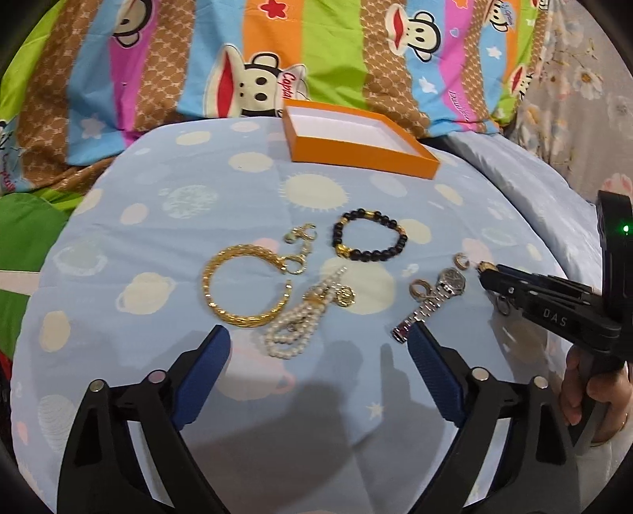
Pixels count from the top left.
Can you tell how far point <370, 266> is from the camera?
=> Its depth is about 0.179 m.
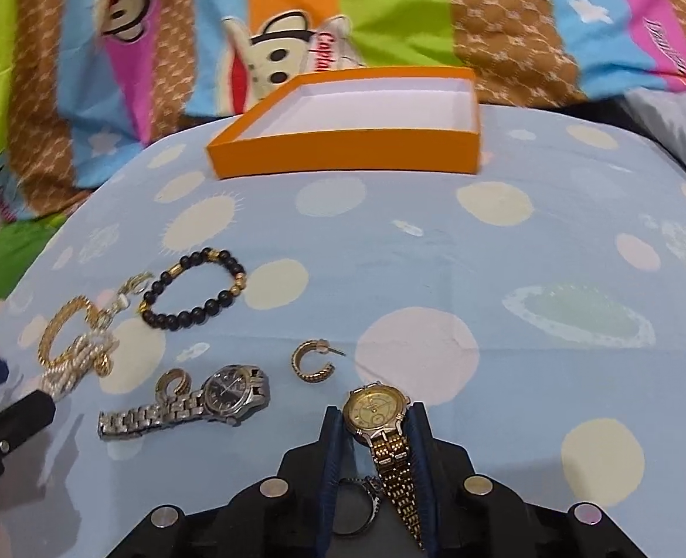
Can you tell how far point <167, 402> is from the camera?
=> Its depth is about 0.142 m.
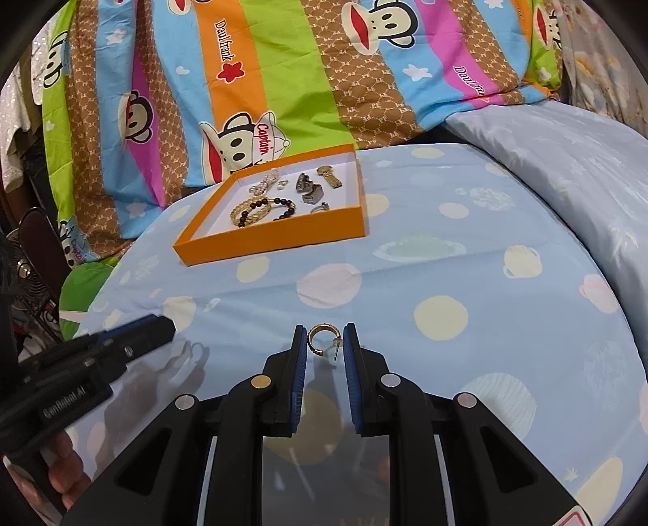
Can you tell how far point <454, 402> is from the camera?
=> Its depth is about 0.065 m.
